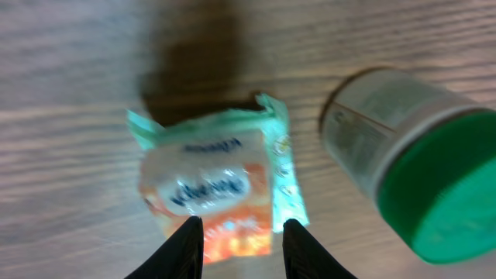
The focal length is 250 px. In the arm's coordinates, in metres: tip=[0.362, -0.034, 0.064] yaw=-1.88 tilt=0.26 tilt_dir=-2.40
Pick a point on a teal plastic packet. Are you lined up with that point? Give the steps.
Teal plastic packet: pixel (231, 122)
Going straight down, the gripper lands at: (233, 185)
Gap right in the picture ≈ 0.003 m
Gap up in the picture ≈ 0.020 m
Picture right, in the arm's axes = (cos(yaw), sin(yaw)) = (cos(-1.88), sin(-1.88)) = (-0.304, -0.953)
Picture up, in the arm's axes = (-sin(yaw), cos(yaw)) = (0.953, -0.304)
Move = gap right × picture right + gap up × picture up = 0.003 × (-0.304, -0.953) + 0.020 × (0.953, -0.304) = (0.018, -0.009) m
Target = tip + move = (0.362, -0.034) + (0.018, -0.009) = (0.380, -0.043) m
Distance to move = √(0.018² + (-0.009)²) = 0.02012 m
Lined up (within 0.02 m)? 0.02012 ≥ 0.02, so no
